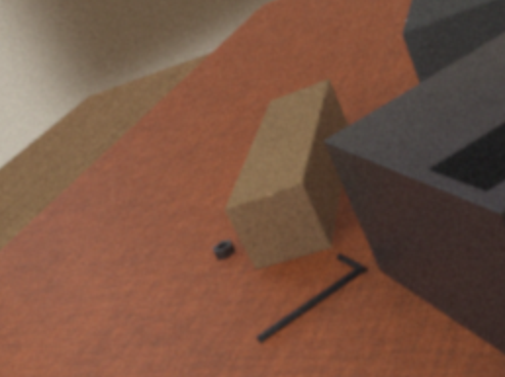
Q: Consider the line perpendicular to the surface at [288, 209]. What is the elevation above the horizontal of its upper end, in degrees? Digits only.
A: 0
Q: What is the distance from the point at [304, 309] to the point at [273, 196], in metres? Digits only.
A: 0.070
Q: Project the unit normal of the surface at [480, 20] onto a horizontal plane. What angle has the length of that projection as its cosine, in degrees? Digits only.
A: 0
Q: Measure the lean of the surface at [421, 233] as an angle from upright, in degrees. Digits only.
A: 0
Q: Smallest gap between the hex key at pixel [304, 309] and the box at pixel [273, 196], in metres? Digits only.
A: 0.015
